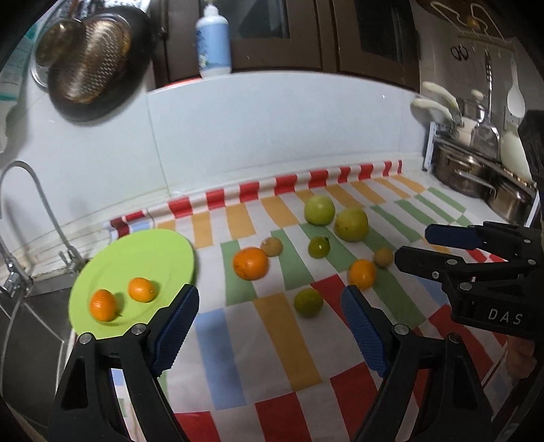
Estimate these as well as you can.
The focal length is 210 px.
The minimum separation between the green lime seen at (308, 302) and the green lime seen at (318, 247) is 65 millimeters.
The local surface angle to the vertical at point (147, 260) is 86°.
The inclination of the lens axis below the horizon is 34°.
